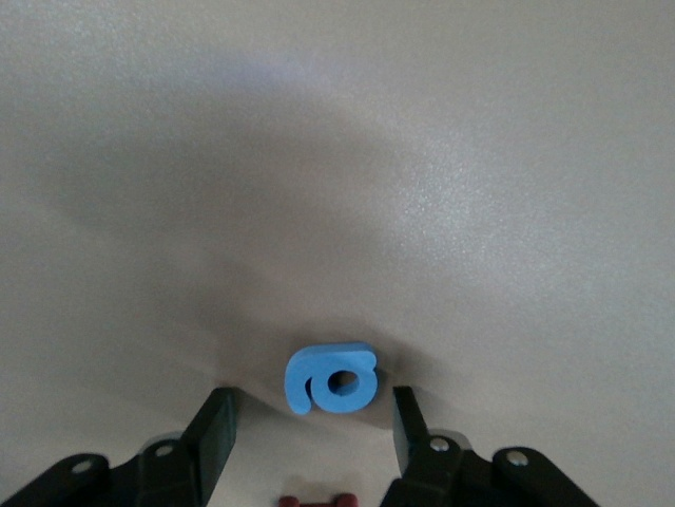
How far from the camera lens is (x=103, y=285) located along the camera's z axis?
5.63 inches

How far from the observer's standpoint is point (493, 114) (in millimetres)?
135

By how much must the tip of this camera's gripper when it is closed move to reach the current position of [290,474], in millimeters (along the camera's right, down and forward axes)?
(-9, 26, -5)

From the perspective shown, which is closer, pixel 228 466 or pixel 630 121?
pixel 630 121

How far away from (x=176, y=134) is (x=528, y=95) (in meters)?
0.12

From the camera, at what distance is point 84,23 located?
0.417ft

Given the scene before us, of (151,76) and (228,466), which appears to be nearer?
(151,76)

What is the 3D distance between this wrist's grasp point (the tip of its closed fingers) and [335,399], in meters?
0.02

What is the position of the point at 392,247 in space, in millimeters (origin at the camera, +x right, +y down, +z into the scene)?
(18, -3, 143)

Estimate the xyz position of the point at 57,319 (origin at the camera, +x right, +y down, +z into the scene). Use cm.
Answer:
(-10.1, 2.3, 14.5)

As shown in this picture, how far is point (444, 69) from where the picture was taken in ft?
0.43

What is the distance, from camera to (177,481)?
94 millimetres

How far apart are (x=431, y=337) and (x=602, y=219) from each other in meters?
0.07

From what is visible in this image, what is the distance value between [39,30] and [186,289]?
0.09m

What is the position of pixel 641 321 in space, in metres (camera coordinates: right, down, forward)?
(0.112, 0.025, 0.151)

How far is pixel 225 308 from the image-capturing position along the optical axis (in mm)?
146

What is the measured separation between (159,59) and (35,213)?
67 millimetres

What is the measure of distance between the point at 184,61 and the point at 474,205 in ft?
0.35

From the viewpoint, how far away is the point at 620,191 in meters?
0.14

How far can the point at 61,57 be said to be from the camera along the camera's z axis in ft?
0.42

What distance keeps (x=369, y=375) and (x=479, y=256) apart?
5.7 centimetres

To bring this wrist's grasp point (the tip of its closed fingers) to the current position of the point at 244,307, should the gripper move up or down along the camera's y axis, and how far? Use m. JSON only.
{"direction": "up", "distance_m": 0.041}

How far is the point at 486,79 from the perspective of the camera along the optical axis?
5.24 inches

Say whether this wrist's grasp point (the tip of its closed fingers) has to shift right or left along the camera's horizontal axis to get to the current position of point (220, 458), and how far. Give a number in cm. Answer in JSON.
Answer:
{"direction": "left", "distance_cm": 3.0}
